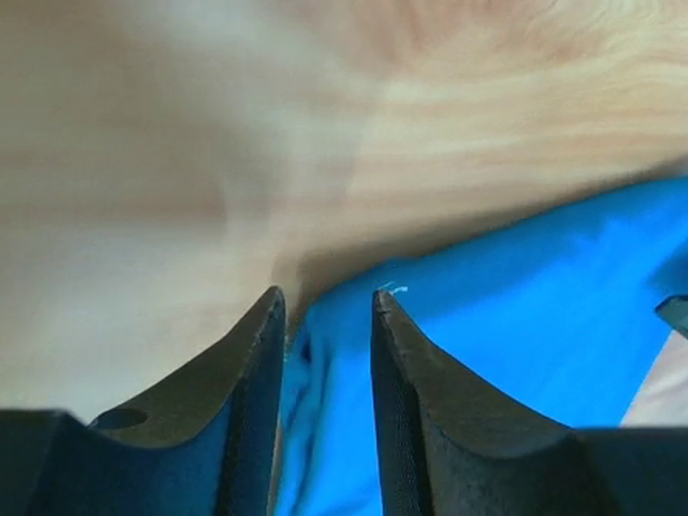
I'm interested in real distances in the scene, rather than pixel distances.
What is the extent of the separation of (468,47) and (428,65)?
14 millimetres

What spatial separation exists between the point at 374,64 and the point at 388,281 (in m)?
0.070

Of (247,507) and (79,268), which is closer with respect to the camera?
(247,507)

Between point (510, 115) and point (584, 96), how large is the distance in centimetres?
3.5

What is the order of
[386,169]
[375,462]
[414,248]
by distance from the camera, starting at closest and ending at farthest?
[386,169] < [414,248] < [375,462]

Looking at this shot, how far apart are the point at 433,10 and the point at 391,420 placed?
4.01 inches

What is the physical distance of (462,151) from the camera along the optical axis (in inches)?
7.43

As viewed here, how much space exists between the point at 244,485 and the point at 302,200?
3.82 inches

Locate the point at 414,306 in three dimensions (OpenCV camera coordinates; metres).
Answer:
(0.022, 0.015, 0.192)

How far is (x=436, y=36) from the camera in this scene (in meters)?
0.155

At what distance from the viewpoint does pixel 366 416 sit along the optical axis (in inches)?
8.41

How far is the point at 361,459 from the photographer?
0.756 feet

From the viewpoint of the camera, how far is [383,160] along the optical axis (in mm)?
172

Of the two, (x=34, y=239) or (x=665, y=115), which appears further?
(x=665, y=115)

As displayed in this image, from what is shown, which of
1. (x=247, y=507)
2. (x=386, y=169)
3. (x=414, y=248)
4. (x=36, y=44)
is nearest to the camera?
(x=247, y=507)

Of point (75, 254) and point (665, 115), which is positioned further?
point (665, 115)

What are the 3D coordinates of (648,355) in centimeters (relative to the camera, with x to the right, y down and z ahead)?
(16.8, 5.4, 33.8)

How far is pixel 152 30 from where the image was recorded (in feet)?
0.378

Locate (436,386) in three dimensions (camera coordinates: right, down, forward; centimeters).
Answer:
(1.4, 1.9, 9.1)

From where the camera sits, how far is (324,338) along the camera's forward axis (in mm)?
185

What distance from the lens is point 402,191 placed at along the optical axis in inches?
7.28

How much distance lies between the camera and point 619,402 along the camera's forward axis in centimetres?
35.4

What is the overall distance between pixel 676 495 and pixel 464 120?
0.522 feet
